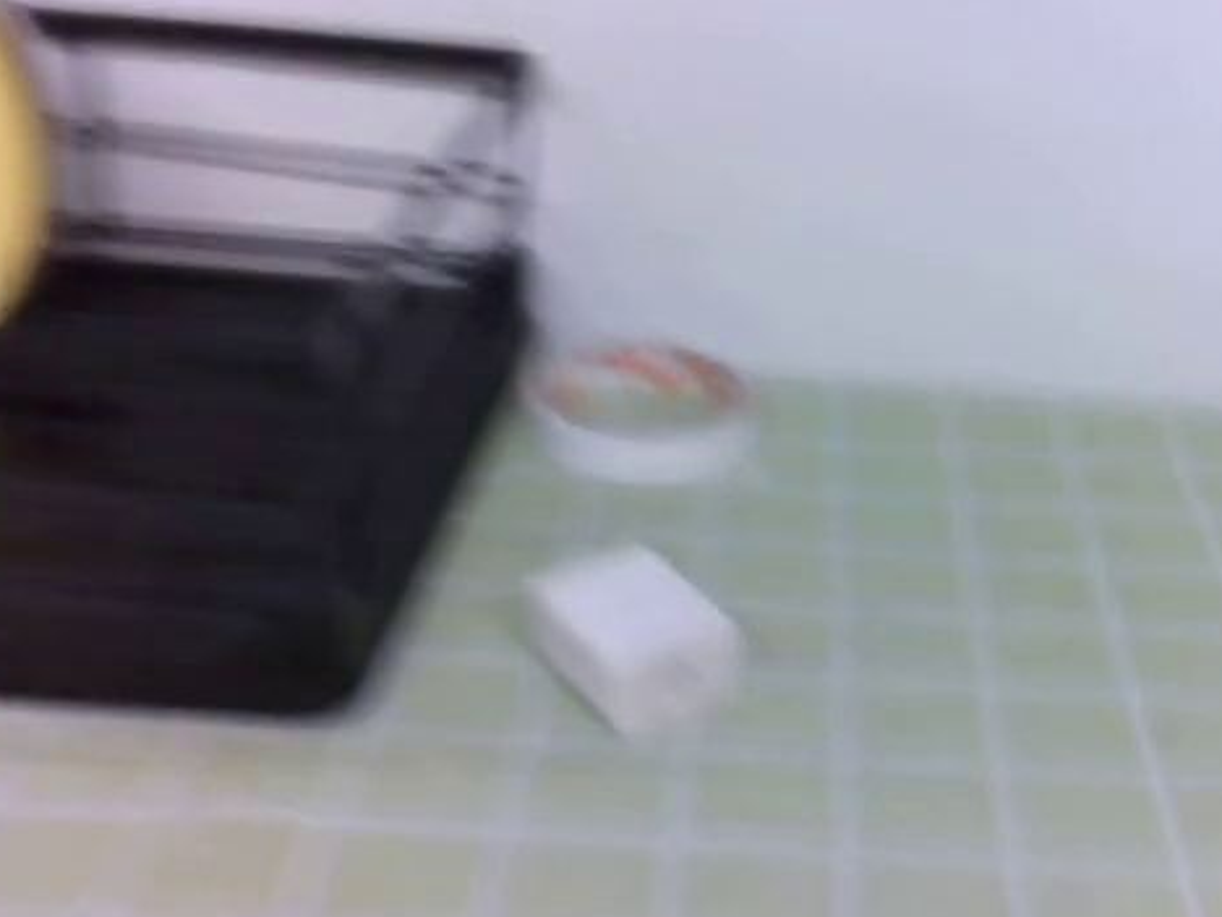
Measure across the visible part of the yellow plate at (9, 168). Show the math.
True span: about 11.2 cm
Edge pixels: (9, 19), (9, 314)
Apparent span = 314 - 19 = 295 px
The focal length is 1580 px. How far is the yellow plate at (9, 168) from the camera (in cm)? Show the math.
Depth = focal length * true span / apparent span = 1580 * 11.2 / 295 = 60.0 cm
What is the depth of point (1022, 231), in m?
0.664
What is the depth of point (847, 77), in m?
0.637
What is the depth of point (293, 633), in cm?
45.8
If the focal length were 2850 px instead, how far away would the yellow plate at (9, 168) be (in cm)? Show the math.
Depth = focal length * true span / apparent span = 2850 * 11.2 / 295 = 108.2 cm
